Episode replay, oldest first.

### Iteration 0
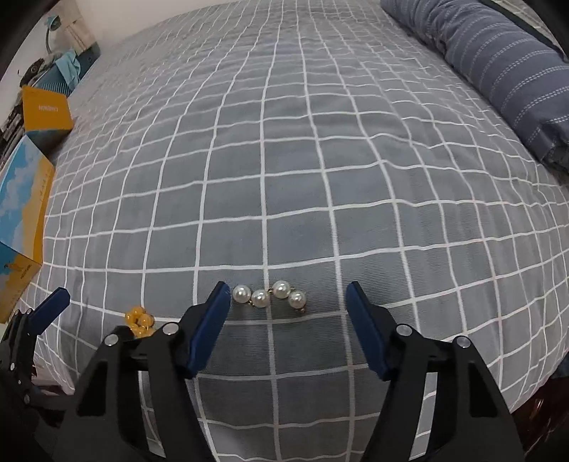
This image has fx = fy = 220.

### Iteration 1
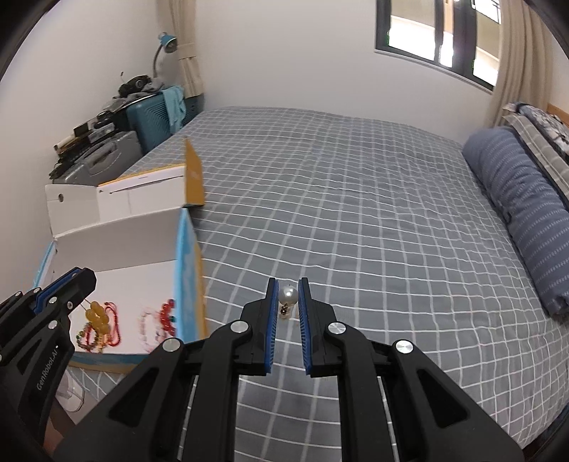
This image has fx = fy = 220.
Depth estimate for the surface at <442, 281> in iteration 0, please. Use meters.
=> 0.13
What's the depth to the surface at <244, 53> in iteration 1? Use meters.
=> 0.87
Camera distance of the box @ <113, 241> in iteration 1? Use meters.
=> 0.31
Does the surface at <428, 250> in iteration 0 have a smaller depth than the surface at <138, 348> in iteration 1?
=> yes
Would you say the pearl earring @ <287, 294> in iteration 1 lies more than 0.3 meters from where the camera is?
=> no
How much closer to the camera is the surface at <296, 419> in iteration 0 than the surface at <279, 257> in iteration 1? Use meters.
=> 0.31
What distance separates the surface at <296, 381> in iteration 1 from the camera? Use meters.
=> 0.24
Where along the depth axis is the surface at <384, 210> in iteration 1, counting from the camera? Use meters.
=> 0.53
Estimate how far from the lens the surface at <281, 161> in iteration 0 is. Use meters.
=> 0.18
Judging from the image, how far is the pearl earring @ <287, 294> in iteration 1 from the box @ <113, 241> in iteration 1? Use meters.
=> 0.38
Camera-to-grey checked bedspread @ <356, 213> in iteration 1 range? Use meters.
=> 0.52
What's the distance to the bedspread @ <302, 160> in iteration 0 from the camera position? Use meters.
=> 0.18
